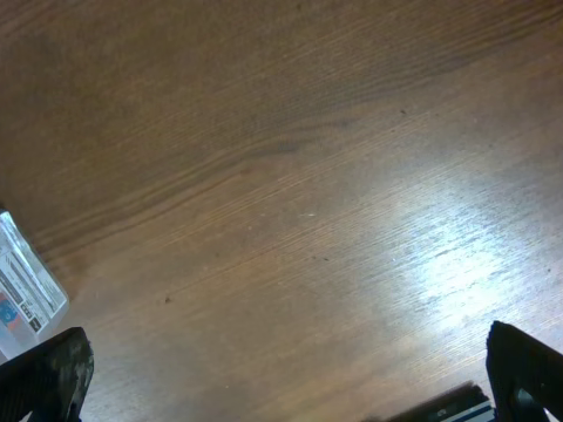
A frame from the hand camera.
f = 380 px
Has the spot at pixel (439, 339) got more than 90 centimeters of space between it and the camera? No.
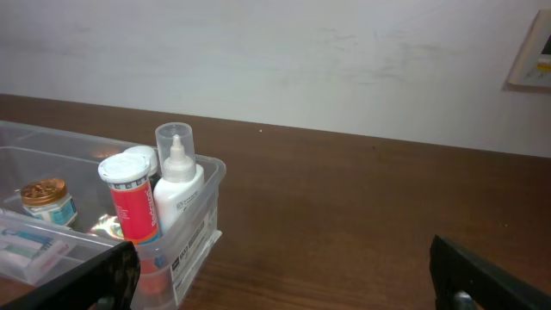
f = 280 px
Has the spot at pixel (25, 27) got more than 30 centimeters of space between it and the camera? Yes.
